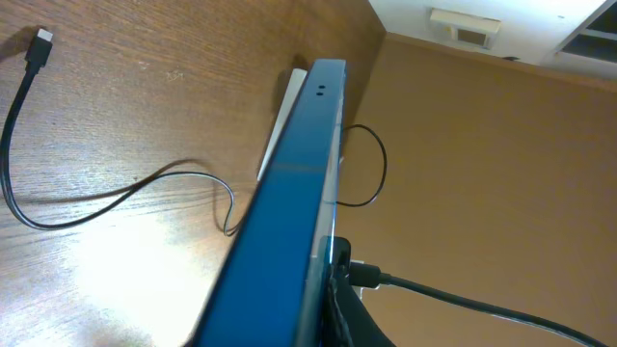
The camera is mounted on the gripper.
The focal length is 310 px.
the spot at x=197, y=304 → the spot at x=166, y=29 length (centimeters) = 45
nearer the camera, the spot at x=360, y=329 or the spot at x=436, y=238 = spot at x=360, y=329
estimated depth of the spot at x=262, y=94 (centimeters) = 47
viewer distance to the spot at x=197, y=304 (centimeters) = 55
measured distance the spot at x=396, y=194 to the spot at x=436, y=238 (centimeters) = 15
